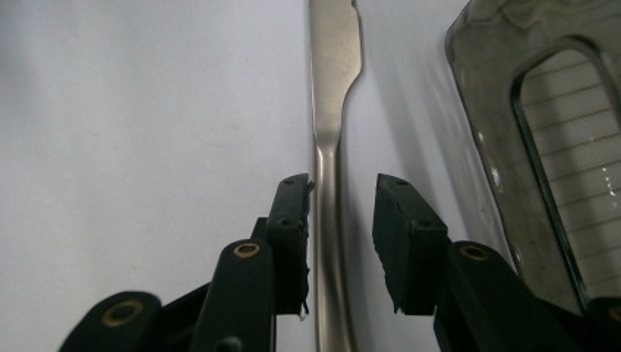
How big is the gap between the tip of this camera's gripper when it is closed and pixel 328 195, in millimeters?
11

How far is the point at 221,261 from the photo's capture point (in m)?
0.065

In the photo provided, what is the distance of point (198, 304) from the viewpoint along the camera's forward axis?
0.065m

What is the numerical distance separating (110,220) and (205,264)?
0.141 ft

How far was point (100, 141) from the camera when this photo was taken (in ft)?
0.428

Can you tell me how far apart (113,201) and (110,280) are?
0.104 ft

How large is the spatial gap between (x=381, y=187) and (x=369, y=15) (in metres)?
0.080

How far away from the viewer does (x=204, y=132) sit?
0.129 m

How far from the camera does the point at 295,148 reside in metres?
0.128

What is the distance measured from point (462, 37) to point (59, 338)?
0.193 metres

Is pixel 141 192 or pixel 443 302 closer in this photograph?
pixel 443 302

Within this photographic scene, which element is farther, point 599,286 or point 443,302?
point 599,286

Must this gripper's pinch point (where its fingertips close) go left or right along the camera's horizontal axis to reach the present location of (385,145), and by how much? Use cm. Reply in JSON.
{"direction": "right", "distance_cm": 2.1}

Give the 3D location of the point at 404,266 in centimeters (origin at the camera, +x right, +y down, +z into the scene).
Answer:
(2.1, 2.0, 7.2)

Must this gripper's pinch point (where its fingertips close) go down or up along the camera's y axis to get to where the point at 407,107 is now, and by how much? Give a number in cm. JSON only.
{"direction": "up", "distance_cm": 3.4}

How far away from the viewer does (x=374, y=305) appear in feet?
0.403

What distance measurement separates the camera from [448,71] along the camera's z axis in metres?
0.129

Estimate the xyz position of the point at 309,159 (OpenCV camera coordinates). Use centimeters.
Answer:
(0.0, -0.7, 12.8)

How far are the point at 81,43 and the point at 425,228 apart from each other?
153 millimetres

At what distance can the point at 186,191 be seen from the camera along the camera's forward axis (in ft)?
0.420

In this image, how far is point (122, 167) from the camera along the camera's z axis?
0.425 ft

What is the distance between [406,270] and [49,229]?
0.459ft

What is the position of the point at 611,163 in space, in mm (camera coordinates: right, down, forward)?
(118, -5, 124)

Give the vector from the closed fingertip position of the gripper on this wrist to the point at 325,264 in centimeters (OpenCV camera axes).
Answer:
(-0.3, 2.7, 0.9)

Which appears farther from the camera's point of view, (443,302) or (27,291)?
(27,291)
